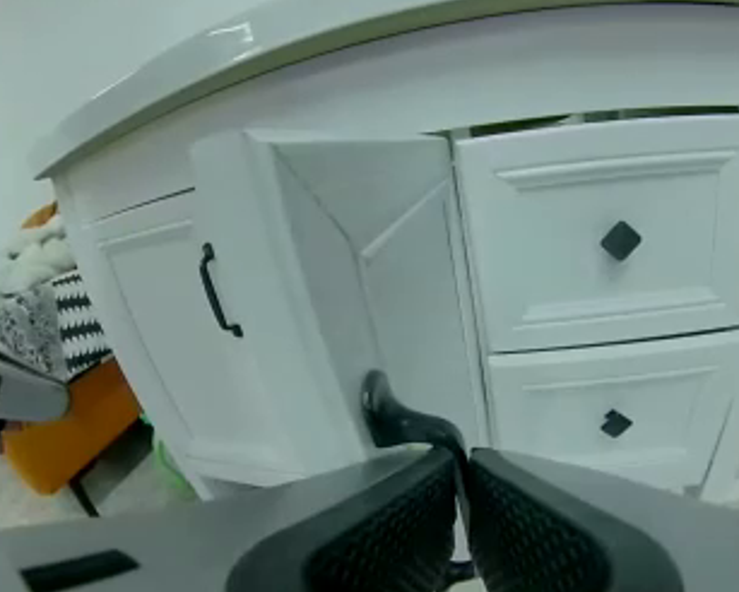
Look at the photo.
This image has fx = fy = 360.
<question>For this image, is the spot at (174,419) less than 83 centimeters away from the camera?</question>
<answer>yes</answer>
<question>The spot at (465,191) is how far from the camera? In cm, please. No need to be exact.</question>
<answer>31 centimeters</answer>
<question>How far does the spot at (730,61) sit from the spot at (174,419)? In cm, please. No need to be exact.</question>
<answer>91 centimeters</answer>
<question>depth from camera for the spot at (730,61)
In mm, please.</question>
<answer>176 millimeters</answer>
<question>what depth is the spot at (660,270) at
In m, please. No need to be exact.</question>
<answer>0.27 meters</answer>
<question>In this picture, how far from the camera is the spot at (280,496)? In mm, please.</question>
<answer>83 millimeters</answer>
